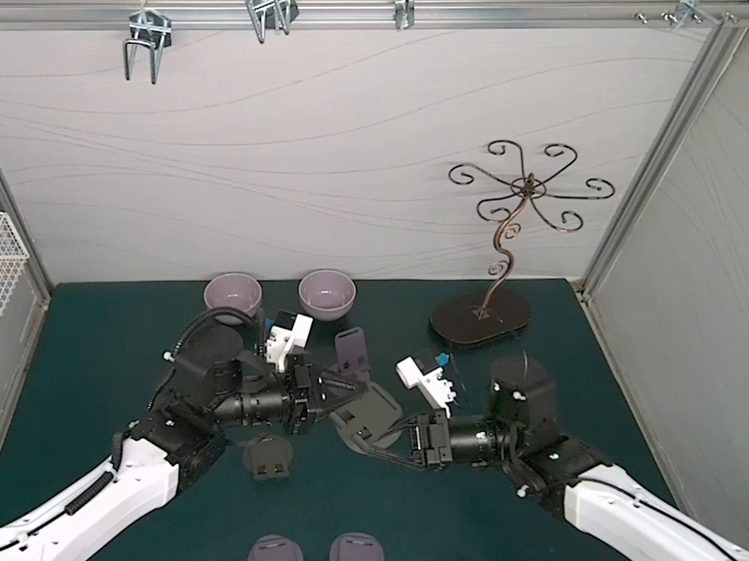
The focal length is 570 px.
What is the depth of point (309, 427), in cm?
68.7
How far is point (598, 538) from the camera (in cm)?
57.2
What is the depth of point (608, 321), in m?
1.242
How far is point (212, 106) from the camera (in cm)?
96.2
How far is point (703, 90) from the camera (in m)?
0.917
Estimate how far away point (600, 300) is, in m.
1.270
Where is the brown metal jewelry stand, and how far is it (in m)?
(479, 318), 1.168 m
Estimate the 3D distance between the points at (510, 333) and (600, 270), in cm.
26.7
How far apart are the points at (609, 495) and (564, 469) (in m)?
0.049
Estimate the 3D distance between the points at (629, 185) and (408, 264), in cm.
43.5
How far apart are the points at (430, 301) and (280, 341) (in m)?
0.534
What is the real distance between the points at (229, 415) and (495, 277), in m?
0.668
